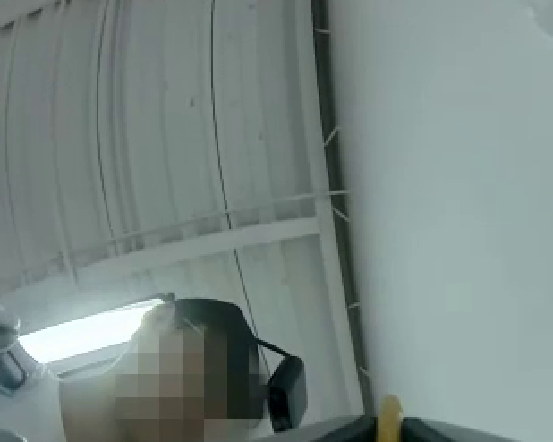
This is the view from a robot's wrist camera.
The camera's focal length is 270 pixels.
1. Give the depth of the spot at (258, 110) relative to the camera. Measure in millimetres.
Looks like 1710 mm.
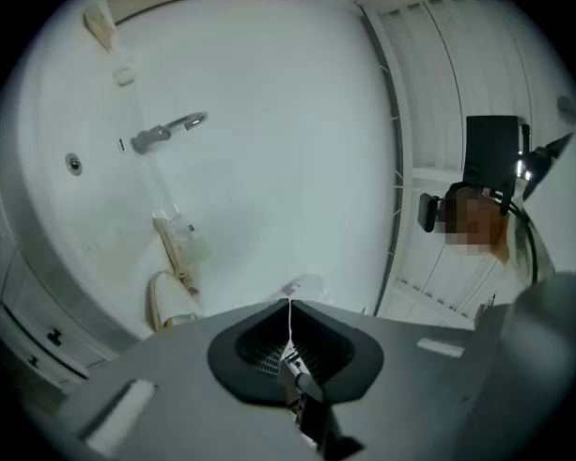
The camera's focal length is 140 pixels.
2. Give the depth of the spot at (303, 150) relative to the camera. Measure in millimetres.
Looks like 664 mm.
